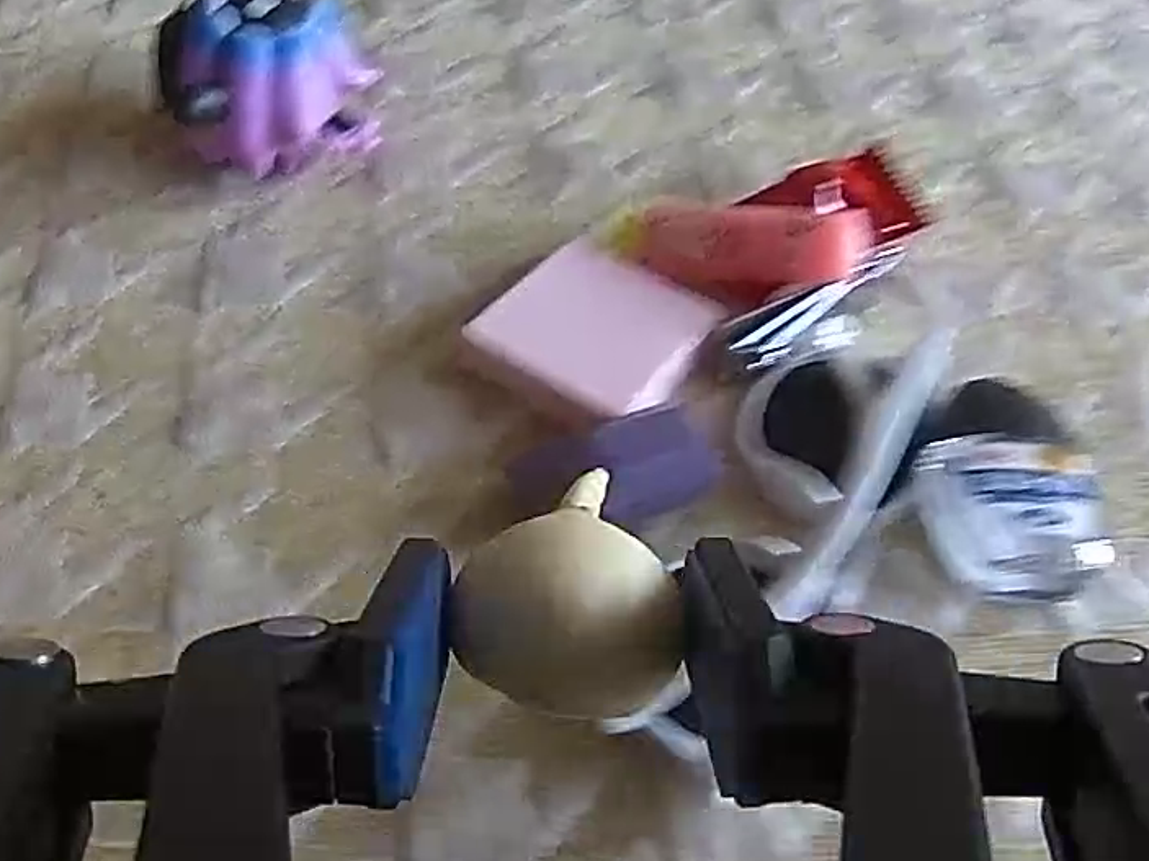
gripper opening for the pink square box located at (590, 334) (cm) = 4.5
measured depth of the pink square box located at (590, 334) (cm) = 27.2
